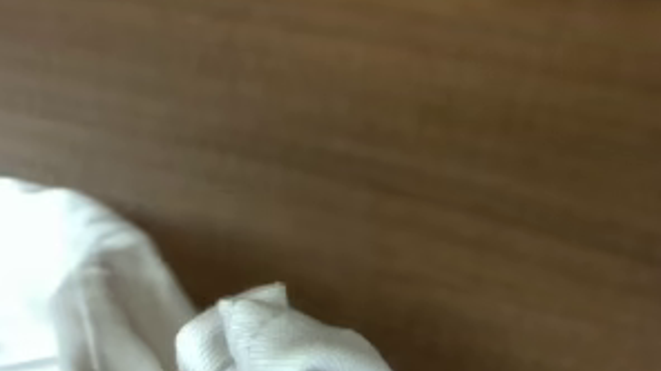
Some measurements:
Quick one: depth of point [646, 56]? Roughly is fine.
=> The camera is 0.31 meters from point [646, 56].
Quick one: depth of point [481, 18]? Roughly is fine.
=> The camera is 0.32 meters from point [481, 18].
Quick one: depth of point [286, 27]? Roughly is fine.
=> The camera is 0.33 meters from point [286, 27].
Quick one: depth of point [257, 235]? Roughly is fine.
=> The camera is 0.30 meters from point [257, 235].
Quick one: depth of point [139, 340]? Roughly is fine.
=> The camera is 0.29 meters from point [139, 340].
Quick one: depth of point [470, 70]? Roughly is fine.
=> The camera is 0.31 meters from point [470, 70].
